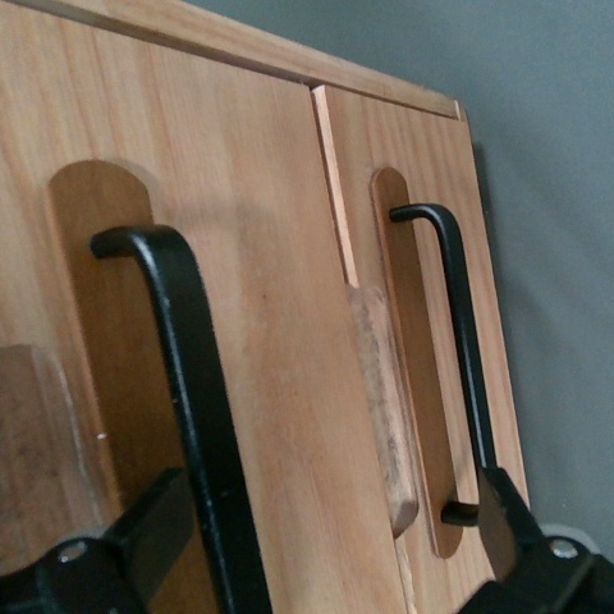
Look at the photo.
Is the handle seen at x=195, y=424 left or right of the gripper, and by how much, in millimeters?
Left: 28 millimeters.
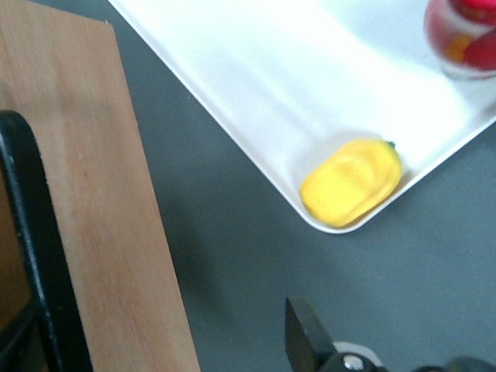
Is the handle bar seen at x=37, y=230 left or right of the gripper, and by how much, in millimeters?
Left: 38 millimeters.
